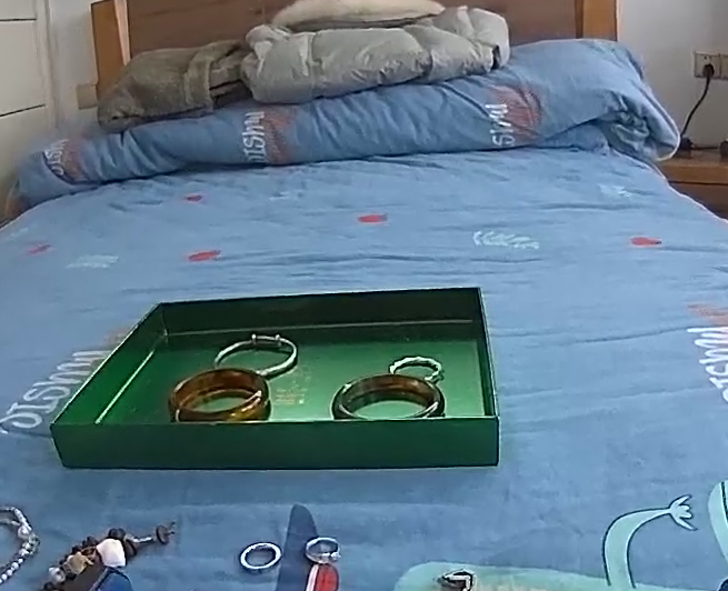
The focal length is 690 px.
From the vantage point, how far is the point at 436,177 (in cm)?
127.4

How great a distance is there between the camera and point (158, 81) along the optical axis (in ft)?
5.071

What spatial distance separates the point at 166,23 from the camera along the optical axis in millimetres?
1945

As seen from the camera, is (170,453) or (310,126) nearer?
(170,453)

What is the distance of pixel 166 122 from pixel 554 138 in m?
0.899

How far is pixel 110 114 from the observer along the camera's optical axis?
1.545 m

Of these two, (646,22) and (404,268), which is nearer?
(404,268)

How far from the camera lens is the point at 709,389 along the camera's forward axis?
1.498 feet

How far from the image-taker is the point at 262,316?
2.043ft

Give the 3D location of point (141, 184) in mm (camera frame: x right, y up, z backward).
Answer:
(-515, 262, -1519)

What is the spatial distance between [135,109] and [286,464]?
53.25 inches

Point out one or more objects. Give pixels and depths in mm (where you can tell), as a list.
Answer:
- dark bead bracelet (99, 558)
- dark bangle (388, 389)
- green tray (277, 447): 414 mm
- amber bangle (221, 397)
- thin silver bangle (257, 354)

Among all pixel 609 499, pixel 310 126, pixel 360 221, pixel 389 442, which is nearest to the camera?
pixel 609 499

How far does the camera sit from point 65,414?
0.449 meters

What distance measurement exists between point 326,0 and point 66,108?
3.442 ft

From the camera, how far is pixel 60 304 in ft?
2.572

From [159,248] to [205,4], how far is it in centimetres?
127.1

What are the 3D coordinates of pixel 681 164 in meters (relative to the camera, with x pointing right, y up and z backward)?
(0.803, 0.352, -1.605)
